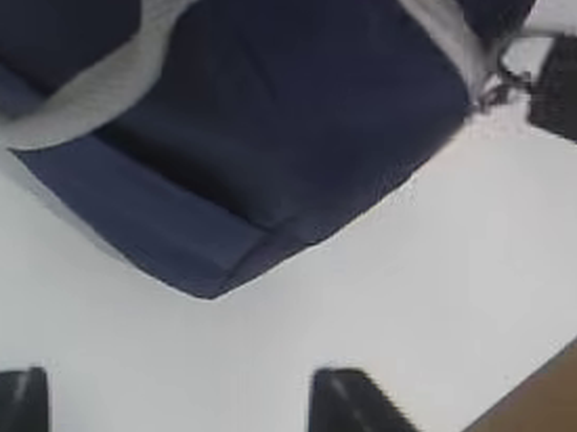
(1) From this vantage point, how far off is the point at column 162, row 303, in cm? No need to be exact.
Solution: 41 cm
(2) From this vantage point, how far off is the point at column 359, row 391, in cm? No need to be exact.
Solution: 11 cm
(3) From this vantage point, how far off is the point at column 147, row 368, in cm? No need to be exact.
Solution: 41 cm
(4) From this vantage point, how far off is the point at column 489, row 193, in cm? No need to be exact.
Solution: 47 cm
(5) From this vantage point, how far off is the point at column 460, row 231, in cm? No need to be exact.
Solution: 46 cm
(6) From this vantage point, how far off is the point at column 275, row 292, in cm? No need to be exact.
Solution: 43 cm
